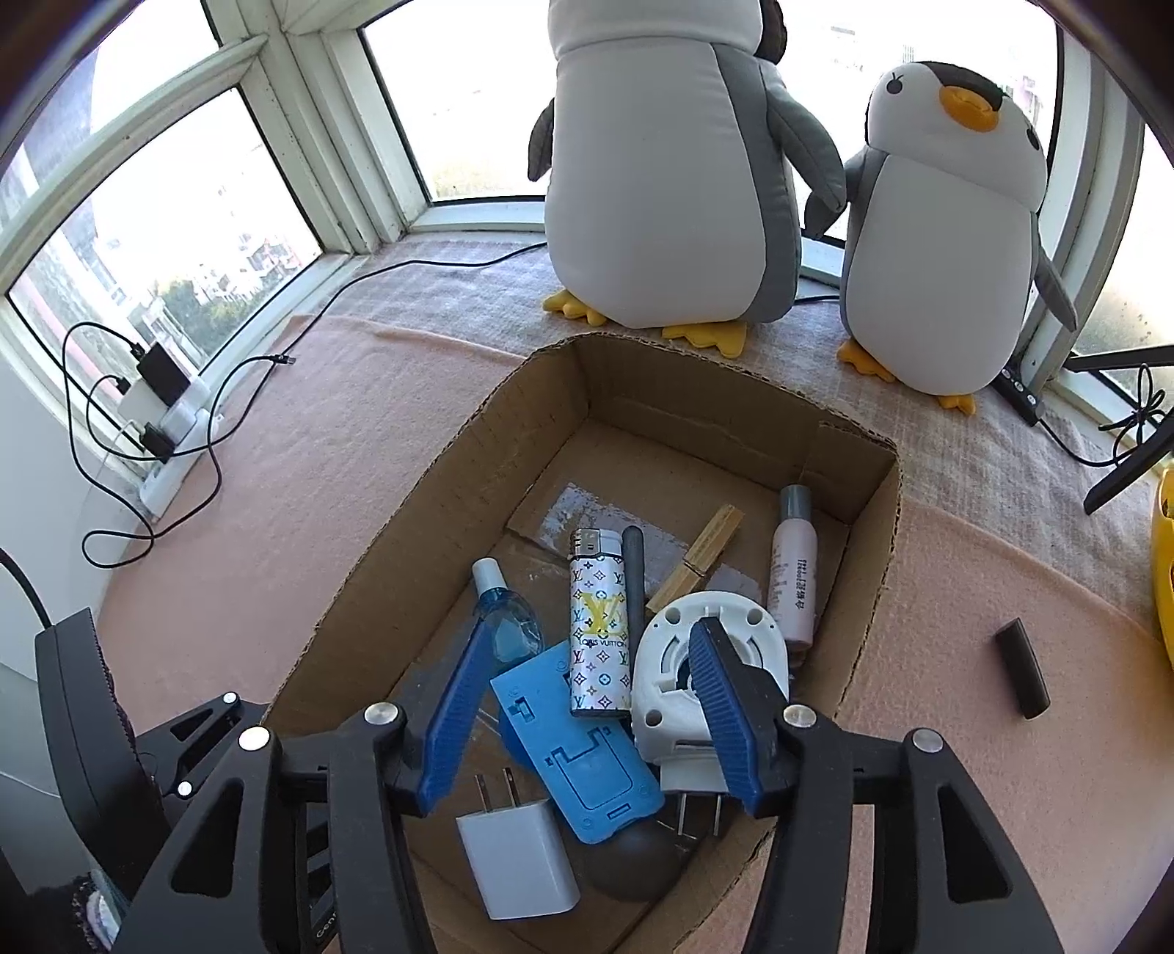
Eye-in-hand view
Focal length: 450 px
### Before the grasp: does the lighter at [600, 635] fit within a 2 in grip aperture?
yes

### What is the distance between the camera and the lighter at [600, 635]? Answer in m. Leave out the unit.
0.169

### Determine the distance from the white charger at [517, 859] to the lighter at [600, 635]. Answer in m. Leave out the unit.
0.095

